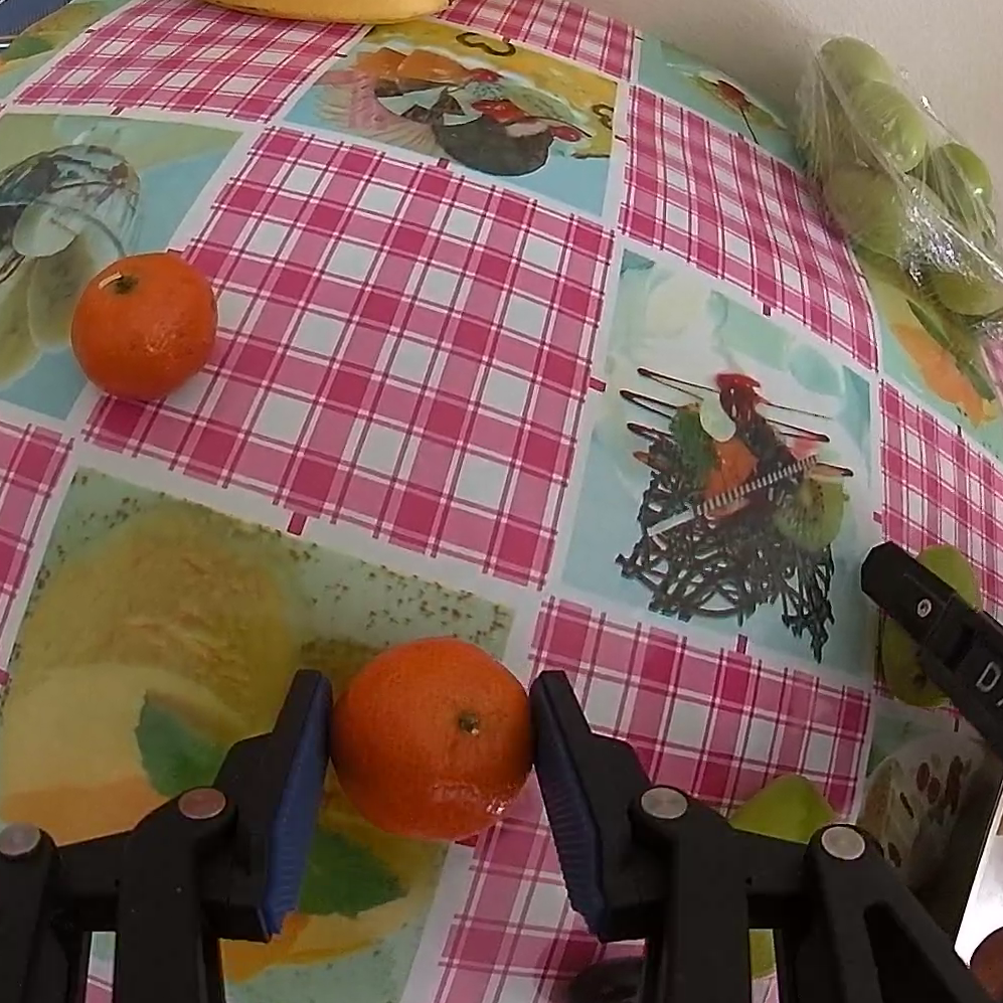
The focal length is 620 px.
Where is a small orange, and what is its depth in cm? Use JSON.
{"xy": [430, 726], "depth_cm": 10.2}
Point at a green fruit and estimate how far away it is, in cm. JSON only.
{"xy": [788, 808], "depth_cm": 12.0}
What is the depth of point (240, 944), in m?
0.114
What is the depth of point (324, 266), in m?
0.163
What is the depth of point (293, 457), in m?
0.147
